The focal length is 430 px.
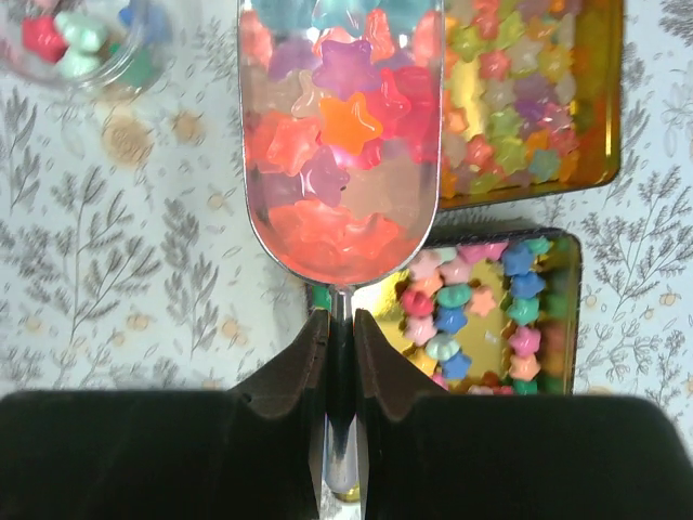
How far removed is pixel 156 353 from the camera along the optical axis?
297 millimetres

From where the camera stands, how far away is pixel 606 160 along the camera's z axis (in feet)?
0.841

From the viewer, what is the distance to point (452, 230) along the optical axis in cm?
30.1

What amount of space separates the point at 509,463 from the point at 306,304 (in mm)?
272

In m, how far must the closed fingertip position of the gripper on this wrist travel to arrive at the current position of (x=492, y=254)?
0.176

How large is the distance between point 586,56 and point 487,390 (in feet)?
0.774

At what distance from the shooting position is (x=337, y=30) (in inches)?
4.65

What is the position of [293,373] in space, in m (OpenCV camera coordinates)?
(-0.011, 0.023, 0.089)

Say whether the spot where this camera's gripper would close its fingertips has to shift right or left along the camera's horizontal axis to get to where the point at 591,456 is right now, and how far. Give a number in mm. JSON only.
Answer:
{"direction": "right", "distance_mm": 19}

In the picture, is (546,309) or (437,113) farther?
(546,309)

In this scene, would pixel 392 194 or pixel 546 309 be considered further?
pixel 546 309

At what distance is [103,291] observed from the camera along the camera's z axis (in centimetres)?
28.2

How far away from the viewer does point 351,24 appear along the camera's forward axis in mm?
118

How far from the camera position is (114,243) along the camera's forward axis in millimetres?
276

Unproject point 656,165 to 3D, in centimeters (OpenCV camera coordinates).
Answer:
(22.7, -7.3, 30.9)

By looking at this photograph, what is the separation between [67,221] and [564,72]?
332mm

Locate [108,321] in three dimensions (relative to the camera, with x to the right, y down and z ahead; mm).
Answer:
(-162, 38, 288)

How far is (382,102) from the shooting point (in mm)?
123

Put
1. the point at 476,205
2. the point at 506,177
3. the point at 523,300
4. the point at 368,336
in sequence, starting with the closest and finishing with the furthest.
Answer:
1. the point at 368,336
2. the point at 476,205
3. the point at 506,177
4. the point at 523,300

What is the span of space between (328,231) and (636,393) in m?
0.359

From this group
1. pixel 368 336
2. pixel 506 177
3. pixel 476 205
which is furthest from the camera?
pixel 506 177

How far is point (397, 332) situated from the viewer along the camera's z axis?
309 mm

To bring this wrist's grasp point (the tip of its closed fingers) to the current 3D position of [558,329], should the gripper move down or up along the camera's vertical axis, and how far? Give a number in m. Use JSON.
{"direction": "down", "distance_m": 0.026}

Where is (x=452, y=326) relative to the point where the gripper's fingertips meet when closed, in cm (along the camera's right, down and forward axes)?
(7.5, 2.4, 14.9)

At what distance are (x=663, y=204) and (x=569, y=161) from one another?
0.100m

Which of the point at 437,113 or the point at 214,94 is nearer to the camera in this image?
the point at 437,113

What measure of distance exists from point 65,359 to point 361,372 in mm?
284
